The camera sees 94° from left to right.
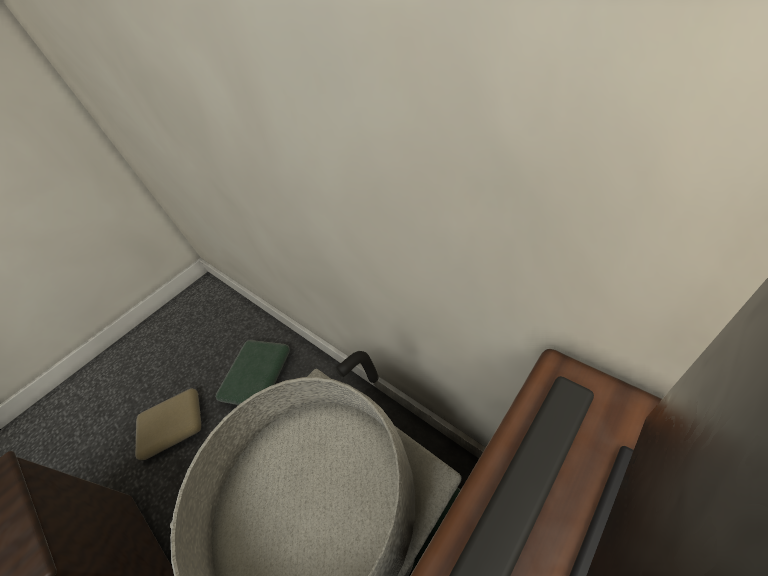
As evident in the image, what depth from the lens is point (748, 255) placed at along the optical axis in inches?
11.88

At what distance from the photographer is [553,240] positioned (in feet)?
1.37

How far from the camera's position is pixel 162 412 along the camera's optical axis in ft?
4.56

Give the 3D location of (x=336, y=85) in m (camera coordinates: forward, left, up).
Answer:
(0.470, 0.062, 0.265)

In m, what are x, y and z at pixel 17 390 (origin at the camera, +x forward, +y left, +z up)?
(1.551, 1.580, -0.442)

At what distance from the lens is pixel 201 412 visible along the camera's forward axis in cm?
141.4

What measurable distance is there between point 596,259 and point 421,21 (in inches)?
11.96

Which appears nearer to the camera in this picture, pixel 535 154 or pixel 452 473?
pixel 535 154

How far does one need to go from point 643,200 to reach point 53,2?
4.405 ft

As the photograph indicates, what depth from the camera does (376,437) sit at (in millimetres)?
839

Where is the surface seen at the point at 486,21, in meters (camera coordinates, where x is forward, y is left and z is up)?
(0.309, -0.088, 0.229)

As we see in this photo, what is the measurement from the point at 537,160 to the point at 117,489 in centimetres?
165.2

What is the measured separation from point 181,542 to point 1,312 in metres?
1.40

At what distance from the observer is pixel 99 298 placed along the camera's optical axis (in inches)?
65.33

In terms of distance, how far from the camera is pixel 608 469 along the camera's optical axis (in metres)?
0.42

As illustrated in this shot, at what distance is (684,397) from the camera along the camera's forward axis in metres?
0.16

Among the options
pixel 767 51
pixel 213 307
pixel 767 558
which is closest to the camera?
pixel 767 558

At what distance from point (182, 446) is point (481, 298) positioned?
130.7 centimetres

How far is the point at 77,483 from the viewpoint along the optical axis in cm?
103.6

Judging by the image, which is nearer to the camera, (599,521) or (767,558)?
(767,558)

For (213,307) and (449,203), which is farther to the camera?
(213,307)

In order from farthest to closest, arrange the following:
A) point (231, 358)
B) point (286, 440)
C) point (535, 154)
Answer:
point (231, 358) → point (286, 440) → point (535, 154)

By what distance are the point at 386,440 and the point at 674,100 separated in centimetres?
77.6
